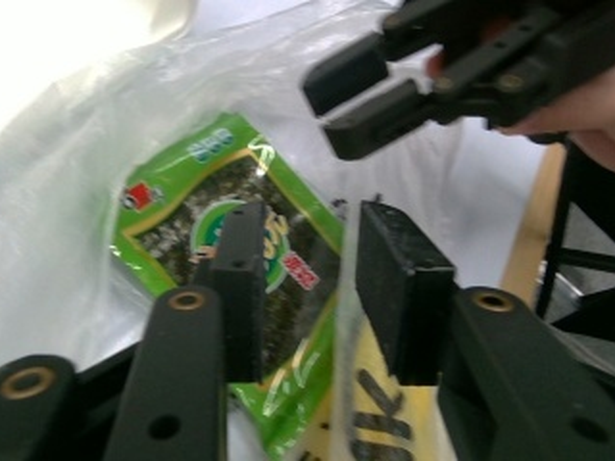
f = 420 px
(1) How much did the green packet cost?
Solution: I can't tell its price from the image.
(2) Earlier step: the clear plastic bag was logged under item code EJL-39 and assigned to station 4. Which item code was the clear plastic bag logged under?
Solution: The clear plastic bag was logged under item code EJL-39.
(3) How far back from the lens is the spot at pixel 254,218? Reply in plain English.
Solution: The picture puts the spot at pixel 254,218 at a depth of 10.0 cm.
(4) Depth estimate for the bag located at 37,221, please. Reply in plain English.
Solution: From the lens, the bag located at 37,221 is about 18.0 cm away.
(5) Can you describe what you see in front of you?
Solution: A shiny green snack packet and a yellow item with dark lettering are lying in or under clear plastic on a pale surface. My black gripper jaws reach in from the bottom, and another black gripper-like device comes in from the upper right with part of a hand behind it.
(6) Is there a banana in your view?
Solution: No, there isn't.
